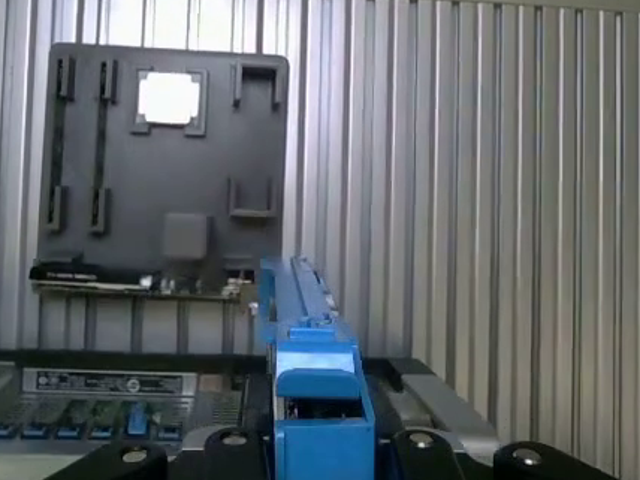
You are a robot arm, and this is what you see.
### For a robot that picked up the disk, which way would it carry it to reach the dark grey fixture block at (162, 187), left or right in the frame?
left

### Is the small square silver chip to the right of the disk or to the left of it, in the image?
left

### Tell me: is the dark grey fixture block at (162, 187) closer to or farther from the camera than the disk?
farther

